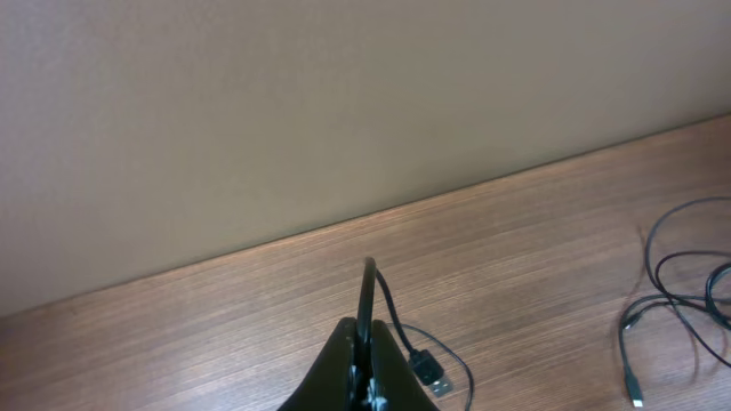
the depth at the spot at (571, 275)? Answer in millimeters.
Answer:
495 mm
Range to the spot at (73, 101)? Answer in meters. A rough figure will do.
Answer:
0.35 m
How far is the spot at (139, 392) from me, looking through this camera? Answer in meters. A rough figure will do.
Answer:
0.48 m
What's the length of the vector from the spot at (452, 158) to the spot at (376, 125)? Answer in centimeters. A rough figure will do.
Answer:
15 cm
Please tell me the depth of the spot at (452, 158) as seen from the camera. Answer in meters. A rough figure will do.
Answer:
0.56 m
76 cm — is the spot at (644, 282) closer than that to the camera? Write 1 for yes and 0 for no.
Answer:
1
